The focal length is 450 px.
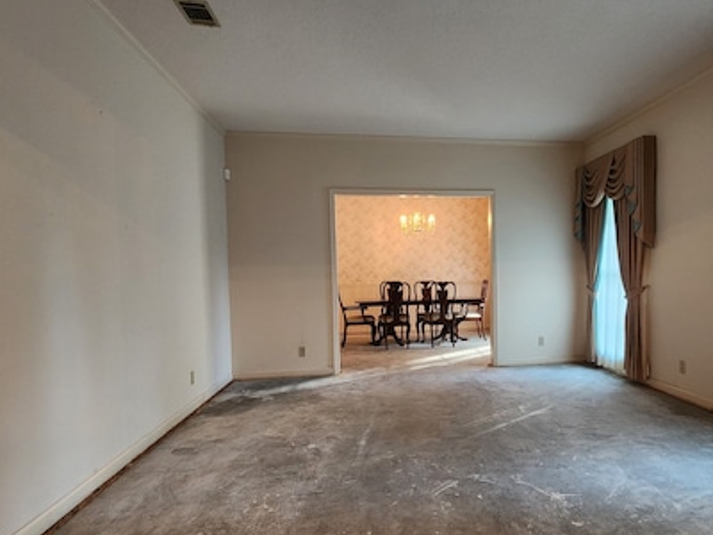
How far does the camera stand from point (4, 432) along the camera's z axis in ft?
6.54

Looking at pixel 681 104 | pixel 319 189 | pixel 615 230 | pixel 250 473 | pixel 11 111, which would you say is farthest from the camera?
pixel 319 189

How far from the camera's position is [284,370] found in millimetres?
5063

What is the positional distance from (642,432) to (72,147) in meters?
3.68

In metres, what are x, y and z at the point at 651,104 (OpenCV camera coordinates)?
(2.66, -1.47, 3.69)

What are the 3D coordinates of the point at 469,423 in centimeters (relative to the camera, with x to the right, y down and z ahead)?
(84, 115, 311)

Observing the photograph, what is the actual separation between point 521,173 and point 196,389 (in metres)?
3.99

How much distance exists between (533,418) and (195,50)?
11.4ft

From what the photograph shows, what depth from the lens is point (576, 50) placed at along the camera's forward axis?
292cm

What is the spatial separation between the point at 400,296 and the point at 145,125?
4593 mm

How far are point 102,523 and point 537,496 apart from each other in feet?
6.55

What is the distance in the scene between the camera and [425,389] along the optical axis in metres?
4.16

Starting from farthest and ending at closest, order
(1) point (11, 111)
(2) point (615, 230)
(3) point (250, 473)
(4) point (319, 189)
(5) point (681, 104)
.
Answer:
(4) point (319, 189)
(2) point (615, 230)
(5) point (681, 104)
(3) point (250, 473)
(1) point (11, 111)

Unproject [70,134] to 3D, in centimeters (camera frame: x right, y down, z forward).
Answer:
(-133, -63, 254)

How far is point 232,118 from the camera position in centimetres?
467

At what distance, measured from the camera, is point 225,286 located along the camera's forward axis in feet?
16.4

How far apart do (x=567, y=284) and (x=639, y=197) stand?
60.8 inches

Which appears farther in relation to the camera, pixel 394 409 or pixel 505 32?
pixel 394 409

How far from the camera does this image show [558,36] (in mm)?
2754

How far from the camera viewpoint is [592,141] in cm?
480

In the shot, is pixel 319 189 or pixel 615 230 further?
pixel 319 189

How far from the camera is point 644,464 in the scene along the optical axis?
2.20m

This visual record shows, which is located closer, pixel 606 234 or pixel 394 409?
pixel 394 409
